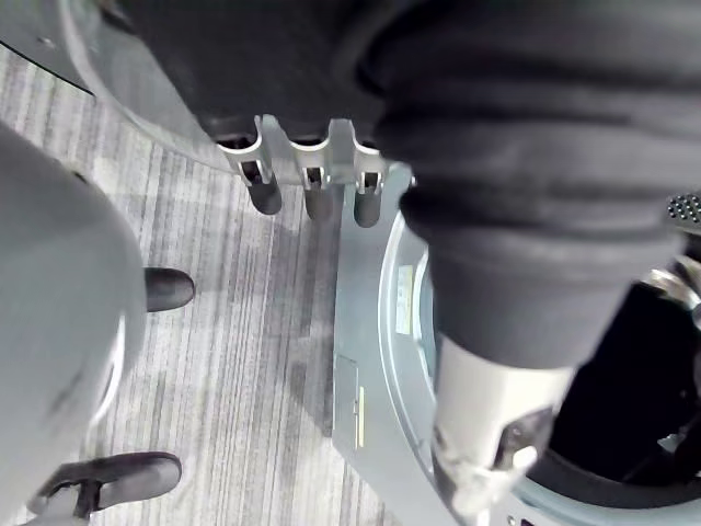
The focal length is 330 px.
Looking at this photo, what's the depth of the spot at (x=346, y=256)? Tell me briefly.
The depth at the spot at (x=346, y=256) is 575 mm.
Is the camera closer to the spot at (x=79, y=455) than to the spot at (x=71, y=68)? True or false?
false
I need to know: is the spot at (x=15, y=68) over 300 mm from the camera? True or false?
true
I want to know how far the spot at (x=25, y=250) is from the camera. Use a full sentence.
From where the picture was taken, the spot at (x=25, y=250) is about 144 mm away.
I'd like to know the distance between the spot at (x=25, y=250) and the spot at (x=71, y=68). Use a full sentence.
Measured in 3D, the distance from the spot at (x=25, y=250) to the spot at (x=71, y=68) is 233 mm.
